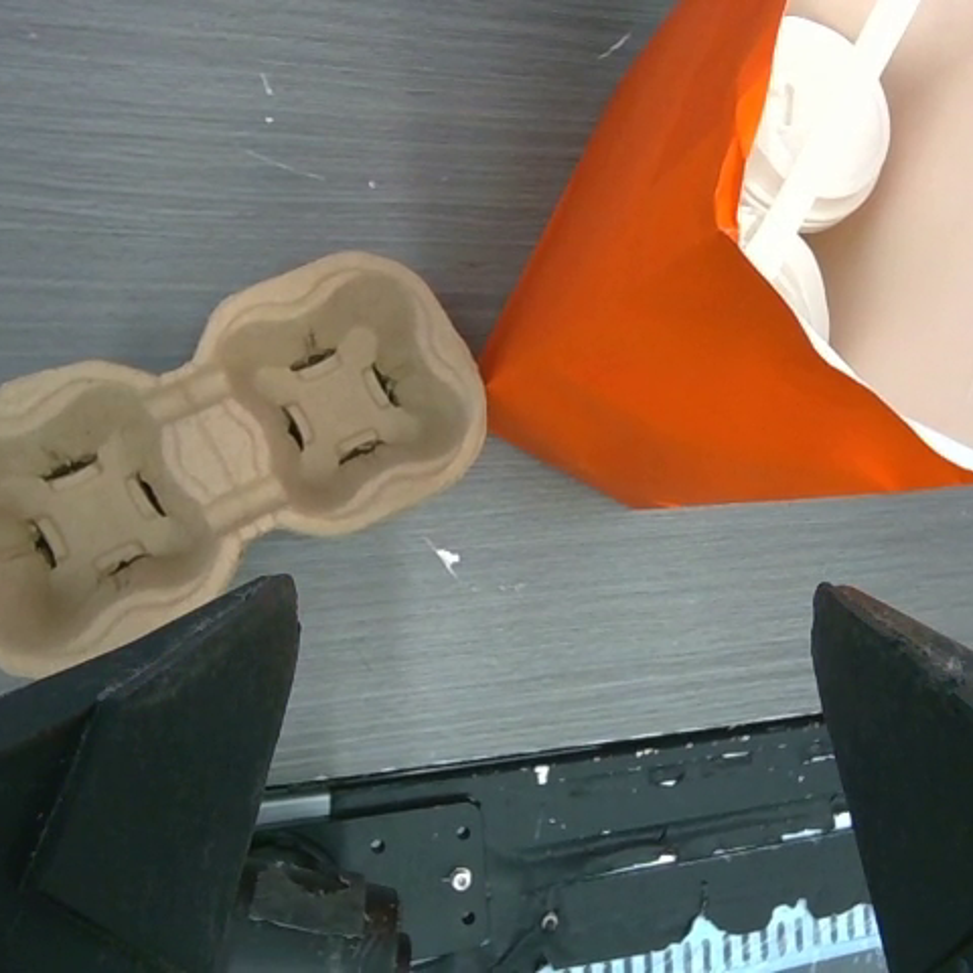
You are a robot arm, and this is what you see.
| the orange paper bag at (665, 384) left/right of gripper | Right |
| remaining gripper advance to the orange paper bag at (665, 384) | 11.3 cm |
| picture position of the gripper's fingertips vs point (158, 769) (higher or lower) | Higher |
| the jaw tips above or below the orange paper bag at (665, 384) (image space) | Below |
